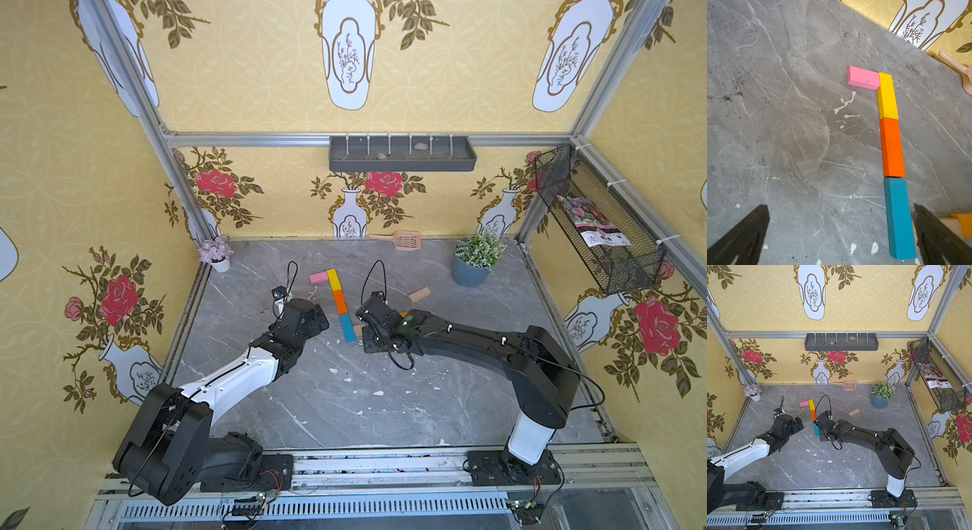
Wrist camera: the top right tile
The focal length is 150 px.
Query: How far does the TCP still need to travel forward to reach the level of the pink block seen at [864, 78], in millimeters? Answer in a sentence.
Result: The axial distance from the jaws to the pink block seen at [864, 78] is 215 millimeters.
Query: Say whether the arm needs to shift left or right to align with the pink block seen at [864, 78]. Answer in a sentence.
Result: Relative to my fingers, the pink block seen at [864, 78] is on my right.
